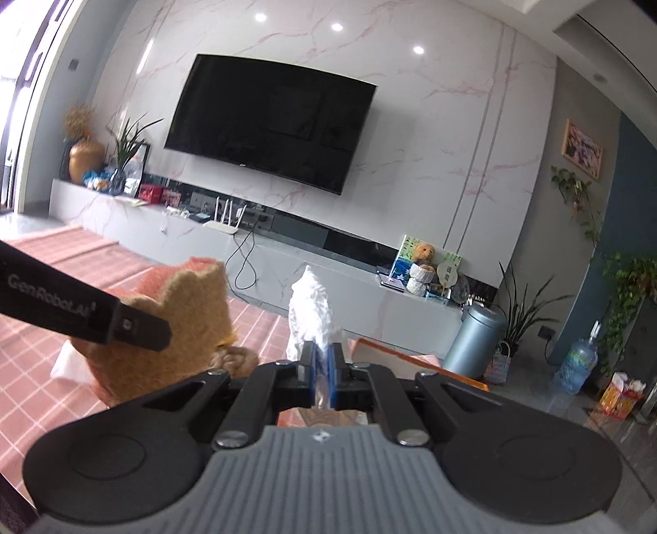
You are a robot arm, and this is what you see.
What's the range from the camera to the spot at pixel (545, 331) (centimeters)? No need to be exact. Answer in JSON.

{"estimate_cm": 190}

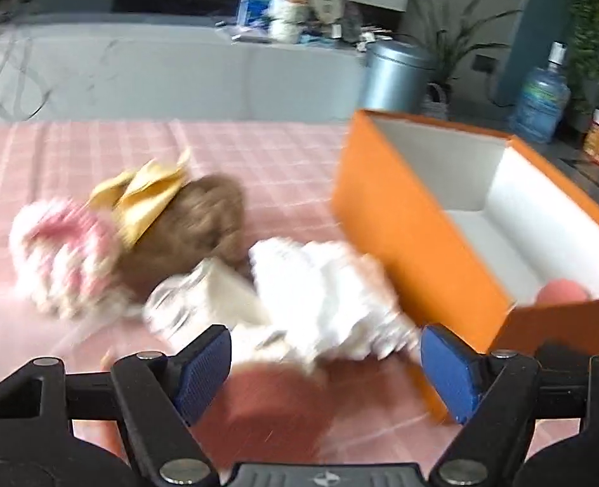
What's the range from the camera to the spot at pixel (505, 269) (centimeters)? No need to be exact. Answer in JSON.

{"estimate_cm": 49}

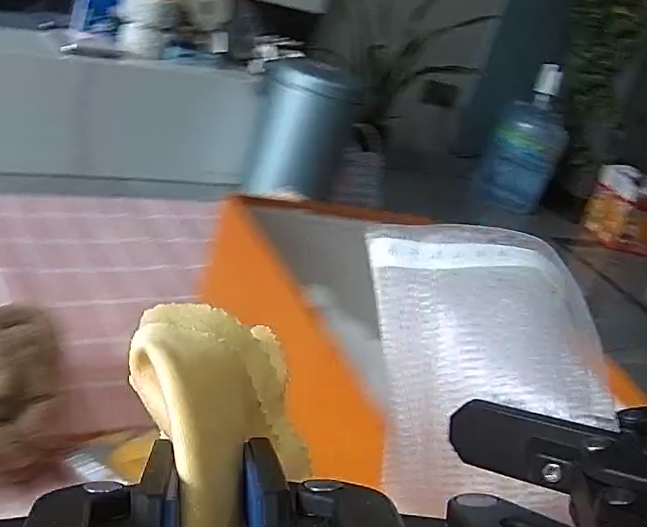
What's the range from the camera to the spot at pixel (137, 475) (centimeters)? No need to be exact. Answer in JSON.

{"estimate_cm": 32}

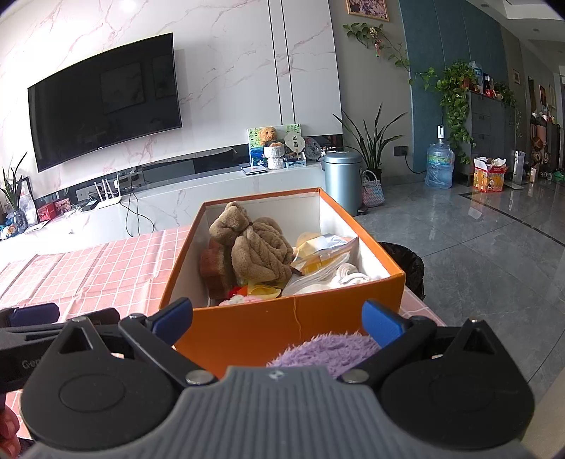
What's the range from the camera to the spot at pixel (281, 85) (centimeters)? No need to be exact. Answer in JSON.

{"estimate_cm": 163}

